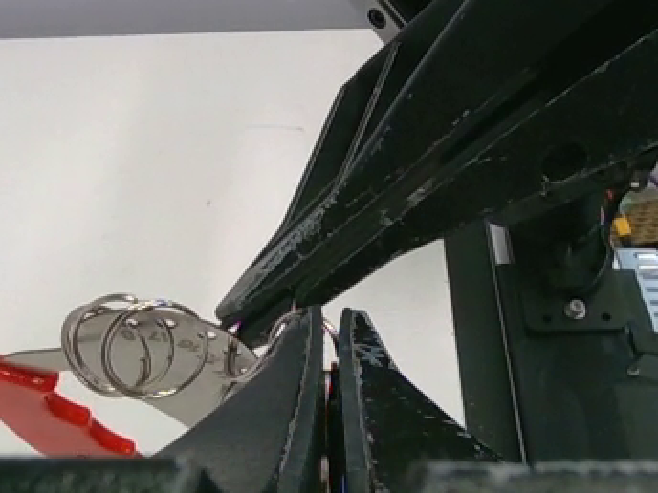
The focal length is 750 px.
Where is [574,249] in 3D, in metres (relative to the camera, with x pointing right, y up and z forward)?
(0.173, -0.002, 0.523)

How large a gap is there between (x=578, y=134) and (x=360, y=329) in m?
0.060

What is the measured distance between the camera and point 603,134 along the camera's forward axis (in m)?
0.147

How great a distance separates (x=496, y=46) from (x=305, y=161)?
0.475 m

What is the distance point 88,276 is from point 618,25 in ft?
1.563

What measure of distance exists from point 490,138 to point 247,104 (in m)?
0.529

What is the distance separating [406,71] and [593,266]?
0.379 m

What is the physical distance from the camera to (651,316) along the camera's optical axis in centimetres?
50.9

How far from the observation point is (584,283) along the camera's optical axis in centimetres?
51.4

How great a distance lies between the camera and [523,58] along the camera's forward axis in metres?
0.144

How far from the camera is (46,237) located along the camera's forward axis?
0.576m

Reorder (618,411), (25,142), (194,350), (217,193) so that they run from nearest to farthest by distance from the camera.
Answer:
(194,350)
(618,411)
(217,193)
(25,142)

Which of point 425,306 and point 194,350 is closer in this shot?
point 194,350

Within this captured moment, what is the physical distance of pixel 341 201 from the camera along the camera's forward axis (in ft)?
0.521

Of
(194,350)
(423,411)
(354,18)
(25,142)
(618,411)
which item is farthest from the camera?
(354,18)

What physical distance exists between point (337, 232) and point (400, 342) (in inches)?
14.14

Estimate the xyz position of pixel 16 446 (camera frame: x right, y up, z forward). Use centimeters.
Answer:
(-19.6, -12.5, 47.3)

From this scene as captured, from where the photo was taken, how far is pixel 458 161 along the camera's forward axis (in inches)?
6.10

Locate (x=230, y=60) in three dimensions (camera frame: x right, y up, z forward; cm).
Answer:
(-9.1, 17.4, 70.0)

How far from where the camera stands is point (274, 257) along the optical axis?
0.547ft

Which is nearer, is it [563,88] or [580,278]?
[563,88]

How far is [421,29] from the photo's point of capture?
18.0cm

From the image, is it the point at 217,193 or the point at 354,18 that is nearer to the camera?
the point at 217,193
